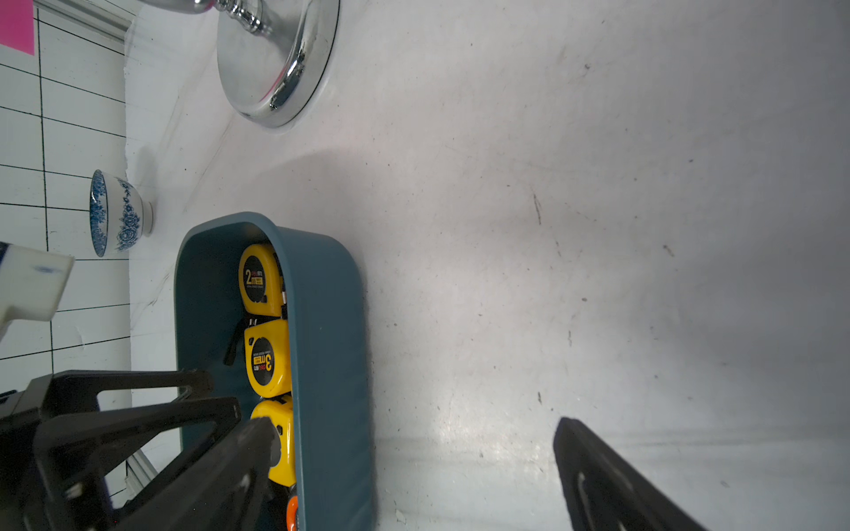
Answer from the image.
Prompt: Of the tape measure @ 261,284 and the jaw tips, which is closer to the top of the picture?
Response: The tape measure @ 261,284

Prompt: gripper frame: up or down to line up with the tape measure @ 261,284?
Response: Down

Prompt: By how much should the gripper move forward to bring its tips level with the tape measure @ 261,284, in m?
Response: About 0.143 m

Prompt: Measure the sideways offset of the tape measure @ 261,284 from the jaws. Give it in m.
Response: Left: 0.123 m

